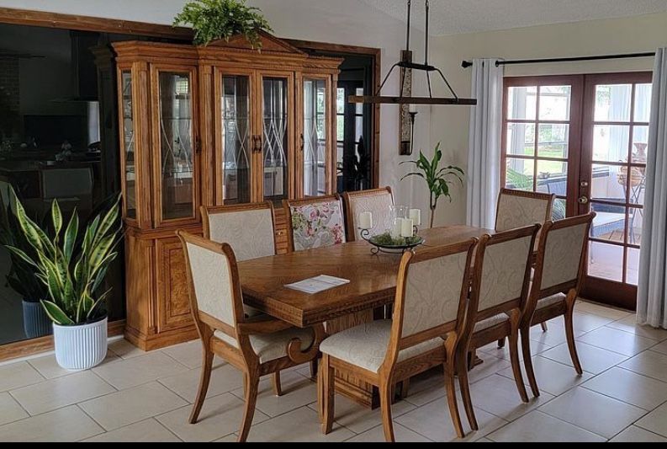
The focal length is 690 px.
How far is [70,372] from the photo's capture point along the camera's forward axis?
4.05 metres

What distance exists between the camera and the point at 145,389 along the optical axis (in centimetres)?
382

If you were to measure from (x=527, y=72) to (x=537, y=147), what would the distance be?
634 millimetres

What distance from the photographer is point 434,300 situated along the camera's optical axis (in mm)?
3004

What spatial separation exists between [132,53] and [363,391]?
244 centimetres

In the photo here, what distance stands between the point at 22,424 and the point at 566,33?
15.2ft

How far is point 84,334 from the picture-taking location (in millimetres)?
4051

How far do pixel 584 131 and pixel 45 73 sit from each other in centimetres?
395

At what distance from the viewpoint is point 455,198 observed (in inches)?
253

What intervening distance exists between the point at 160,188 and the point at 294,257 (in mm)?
1094

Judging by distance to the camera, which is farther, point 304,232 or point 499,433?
point 304,232

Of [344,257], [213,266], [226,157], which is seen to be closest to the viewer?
[213,266]

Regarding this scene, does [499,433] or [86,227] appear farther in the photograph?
[86,227]

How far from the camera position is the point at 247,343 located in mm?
3047

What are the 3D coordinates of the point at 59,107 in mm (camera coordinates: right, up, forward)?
(-1699, 725, 4246)

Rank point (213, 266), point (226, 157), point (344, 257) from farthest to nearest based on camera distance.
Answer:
point (226, 157) > point (344, 257) > point (213, 266)

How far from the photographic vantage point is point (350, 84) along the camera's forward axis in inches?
235

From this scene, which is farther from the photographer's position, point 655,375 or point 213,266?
point 655,375

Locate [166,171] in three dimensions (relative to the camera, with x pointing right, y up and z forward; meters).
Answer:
(-1.07, 0.34, 4.41)

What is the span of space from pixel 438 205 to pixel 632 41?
228cm

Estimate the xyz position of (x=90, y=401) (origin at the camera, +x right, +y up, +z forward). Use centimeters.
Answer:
(-130, -94, 366)

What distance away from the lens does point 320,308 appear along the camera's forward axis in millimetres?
2949

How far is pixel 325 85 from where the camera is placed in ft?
17.2
